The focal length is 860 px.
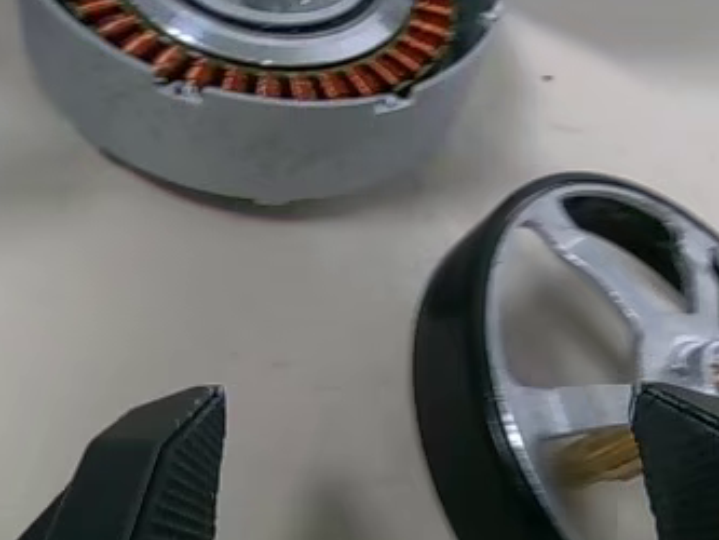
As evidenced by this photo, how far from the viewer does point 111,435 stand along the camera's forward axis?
0.081 meters

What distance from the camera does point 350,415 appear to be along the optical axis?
140mm

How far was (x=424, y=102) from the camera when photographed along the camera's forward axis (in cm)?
15.0

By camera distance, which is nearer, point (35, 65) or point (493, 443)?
point (493, 443)

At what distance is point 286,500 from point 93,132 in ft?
0.240

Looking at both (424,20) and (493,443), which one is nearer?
(493,443)

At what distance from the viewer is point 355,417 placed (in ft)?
0.461

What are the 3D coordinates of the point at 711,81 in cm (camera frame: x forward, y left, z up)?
(21.8, -8.8, 4.7)

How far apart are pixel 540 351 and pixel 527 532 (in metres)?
0.048

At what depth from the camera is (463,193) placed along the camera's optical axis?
0.578 feet

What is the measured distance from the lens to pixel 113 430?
8.2cm

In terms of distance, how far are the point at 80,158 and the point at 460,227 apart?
0.074 meters

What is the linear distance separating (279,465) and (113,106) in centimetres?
6.6

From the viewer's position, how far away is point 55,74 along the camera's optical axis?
148mm

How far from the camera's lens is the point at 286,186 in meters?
0.151

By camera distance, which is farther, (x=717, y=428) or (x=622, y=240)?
(x=622, y=240)

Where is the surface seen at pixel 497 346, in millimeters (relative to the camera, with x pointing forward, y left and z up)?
(127, -21, -12)
